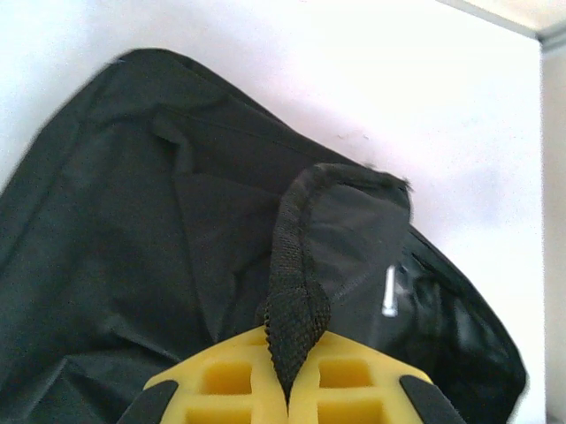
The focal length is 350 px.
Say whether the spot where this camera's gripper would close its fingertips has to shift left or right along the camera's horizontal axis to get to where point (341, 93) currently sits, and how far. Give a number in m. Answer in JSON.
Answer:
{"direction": "right", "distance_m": 0.074}

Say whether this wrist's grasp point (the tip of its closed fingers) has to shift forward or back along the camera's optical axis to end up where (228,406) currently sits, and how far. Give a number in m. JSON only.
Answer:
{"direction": "back", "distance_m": 0.034}

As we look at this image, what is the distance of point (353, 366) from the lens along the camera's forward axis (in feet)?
0.235

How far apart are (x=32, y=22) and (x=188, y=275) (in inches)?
10.51

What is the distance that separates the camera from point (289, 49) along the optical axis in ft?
1.368

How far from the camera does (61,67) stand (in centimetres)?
31.5

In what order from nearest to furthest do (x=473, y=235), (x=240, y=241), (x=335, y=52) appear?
(x=240, y=241), (x=335, y=52), (x=473, y=235)

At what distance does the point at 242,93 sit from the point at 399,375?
35.7 centimetres

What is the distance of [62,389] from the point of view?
28.5cm

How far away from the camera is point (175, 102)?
1.123 ft

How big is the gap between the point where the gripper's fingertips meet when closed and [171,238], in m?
0.262

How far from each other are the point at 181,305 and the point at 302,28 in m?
0.350

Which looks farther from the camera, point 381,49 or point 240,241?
point 381,49

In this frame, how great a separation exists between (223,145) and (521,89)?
22.33 inches

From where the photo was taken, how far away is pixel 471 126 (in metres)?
0.553

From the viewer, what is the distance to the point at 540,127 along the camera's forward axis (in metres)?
0.635

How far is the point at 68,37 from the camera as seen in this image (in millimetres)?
318

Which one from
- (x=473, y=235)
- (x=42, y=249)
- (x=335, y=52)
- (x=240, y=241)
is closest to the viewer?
(x=42, y=249)

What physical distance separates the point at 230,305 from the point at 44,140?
223 mm

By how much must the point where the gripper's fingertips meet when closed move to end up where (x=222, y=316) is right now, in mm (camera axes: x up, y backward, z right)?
(-70, -252, -62)

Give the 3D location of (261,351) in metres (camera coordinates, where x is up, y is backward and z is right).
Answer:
(-0.031, -0.078, -0.005)

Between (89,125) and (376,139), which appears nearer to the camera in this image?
(89,125)

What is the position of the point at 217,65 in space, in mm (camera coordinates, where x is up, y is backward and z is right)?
(159, -379, -72)

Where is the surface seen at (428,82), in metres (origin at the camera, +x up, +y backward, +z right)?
(0.192, -0.514, 0.216)

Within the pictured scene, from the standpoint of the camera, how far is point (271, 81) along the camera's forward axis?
1.330 ft

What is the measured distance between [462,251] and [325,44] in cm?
36.8

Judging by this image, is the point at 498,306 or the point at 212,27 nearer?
the point at 212,27
